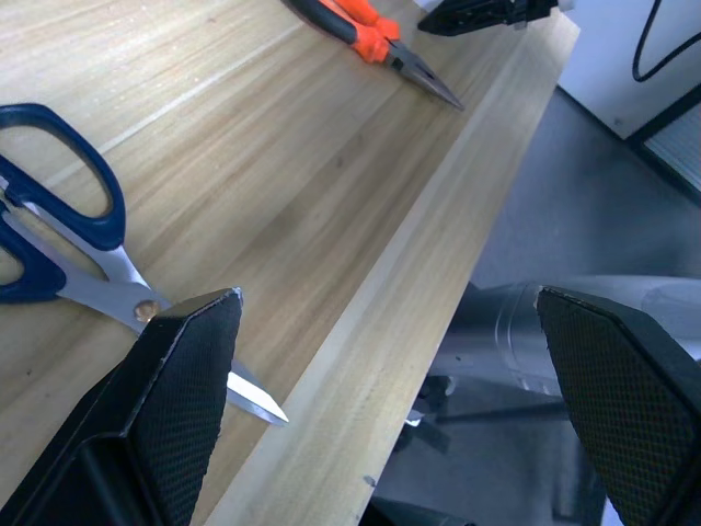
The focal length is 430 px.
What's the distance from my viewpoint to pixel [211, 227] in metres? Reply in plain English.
Pixel [211, 227] sits about 0.215 meters away.
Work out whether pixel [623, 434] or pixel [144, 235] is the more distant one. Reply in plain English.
Pixel [144, 235] is farther.
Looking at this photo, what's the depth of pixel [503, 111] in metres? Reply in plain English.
0.372 meters.
